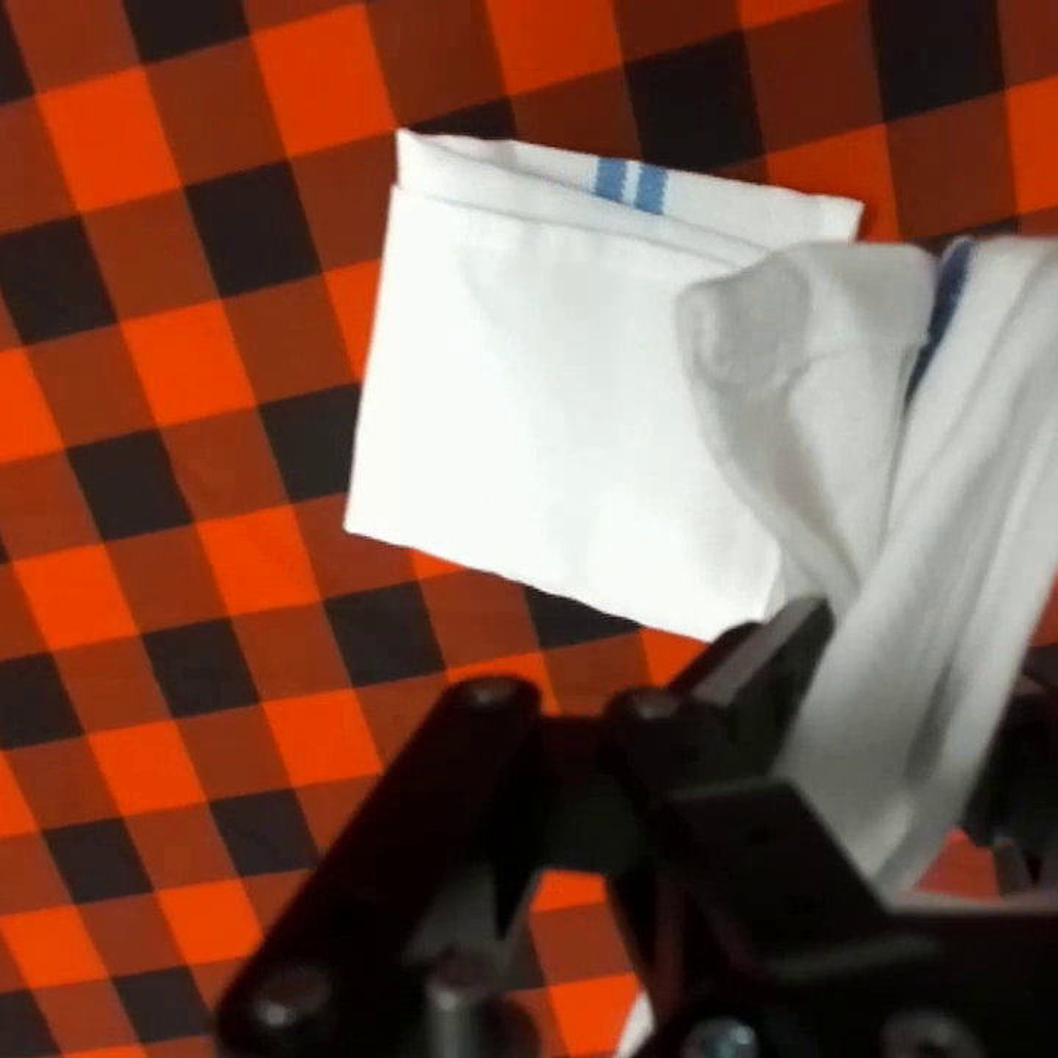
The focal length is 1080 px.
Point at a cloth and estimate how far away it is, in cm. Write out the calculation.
Position in the image: (534, 468)
Endpoints: (556, 595), (631, 163)
Span in pixels = sqrt((631 - 556)^2 + (595 - 163)^2) = 438 px
True span ≈ 16.4 cm
Depth = focal length * true span / span in pixels = 1080 * 16.4 / 438 = 40.4 cm
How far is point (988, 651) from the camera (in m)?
0.145
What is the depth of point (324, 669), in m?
0.447
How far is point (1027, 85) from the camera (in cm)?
35.7
